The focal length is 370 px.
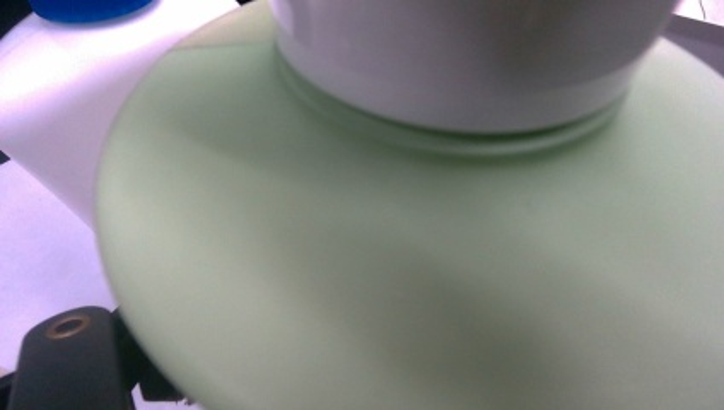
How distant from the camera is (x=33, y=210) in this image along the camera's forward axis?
324 mm
